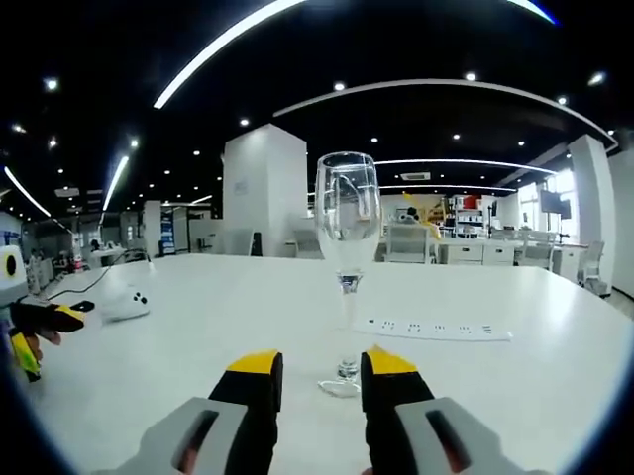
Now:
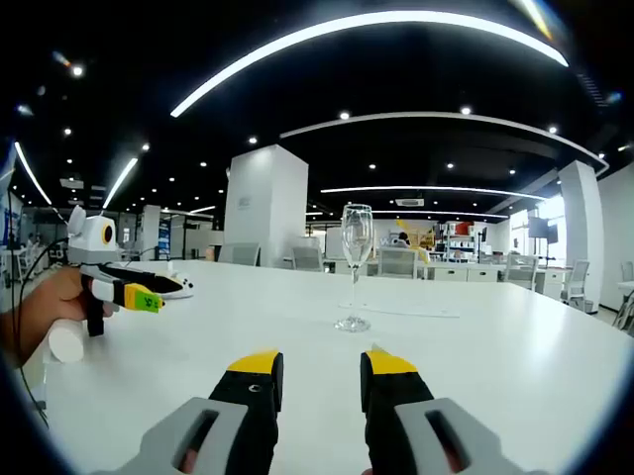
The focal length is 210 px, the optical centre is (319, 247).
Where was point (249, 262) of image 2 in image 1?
[245, 252]
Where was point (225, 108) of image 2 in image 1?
[212, 92]
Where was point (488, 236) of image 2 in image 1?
[498, 210]
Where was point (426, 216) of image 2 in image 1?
[433, 190]
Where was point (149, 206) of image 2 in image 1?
[148, 202]
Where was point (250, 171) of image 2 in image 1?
[244, 155]
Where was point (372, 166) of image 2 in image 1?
[374, 140]
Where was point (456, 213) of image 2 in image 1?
[463, 186]
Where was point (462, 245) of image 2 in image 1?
[470, 220]
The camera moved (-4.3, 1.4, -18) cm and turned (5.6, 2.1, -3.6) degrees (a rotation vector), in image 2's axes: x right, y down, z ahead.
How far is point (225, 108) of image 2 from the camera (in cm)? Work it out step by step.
Match in image 1: (212, 92)
Lens distortion: too large to triangulate
Depth ≈ 219.7 cm
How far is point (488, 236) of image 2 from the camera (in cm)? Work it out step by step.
Match in image 1: (498, 210)
Lens distortion: too large to triangulate
Depth ≈ 403.4 cm
